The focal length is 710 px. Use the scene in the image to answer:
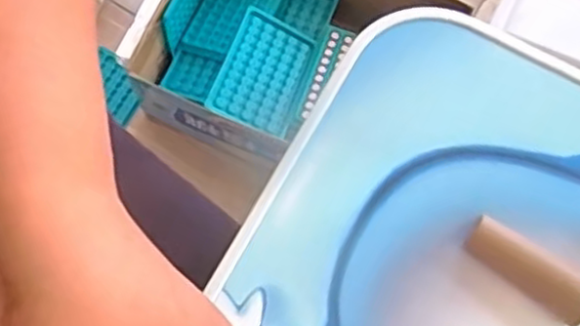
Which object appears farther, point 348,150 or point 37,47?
point 348,150

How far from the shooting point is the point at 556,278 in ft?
0.893

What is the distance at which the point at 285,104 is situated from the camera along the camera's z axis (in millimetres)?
811

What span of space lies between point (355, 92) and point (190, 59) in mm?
530

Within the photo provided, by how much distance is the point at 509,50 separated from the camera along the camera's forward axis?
12.02 inches

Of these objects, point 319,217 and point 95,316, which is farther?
point 319,217

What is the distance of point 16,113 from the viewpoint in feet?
0.671

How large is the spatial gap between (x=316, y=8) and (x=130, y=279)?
0.688m

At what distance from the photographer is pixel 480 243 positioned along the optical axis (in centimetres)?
27.8

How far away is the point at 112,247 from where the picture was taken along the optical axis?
20.3 centimetres

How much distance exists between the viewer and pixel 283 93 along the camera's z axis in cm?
81.0

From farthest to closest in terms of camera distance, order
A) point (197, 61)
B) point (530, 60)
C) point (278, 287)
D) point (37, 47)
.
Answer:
point (197, 61) → point (530, 60) → point (278, 287) → point (37, 47)

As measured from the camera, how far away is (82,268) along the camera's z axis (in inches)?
7.67

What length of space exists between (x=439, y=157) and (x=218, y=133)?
493 millimetres

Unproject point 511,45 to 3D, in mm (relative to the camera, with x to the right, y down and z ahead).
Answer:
(95, -51, 307)

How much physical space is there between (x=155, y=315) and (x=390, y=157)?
131mm

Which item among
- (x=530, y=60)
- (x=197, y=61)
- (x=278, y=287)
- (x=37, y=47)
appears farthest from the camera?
(x=197, y=61)

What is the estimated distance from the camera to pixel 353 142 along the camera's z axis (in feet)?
0.985

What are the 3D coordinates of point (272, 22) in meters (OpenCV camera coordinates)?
(-0.019, -0.158, 0.791)

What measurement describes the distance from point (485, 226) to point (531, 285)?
0.090 feet

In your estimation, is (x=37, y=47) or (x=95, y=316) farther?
(x=37, y=47)

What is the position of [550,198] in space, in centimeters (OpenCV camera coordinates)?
(10.5, 1.4, 29.0)

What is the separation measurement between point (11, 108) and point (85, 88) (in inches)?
1.13
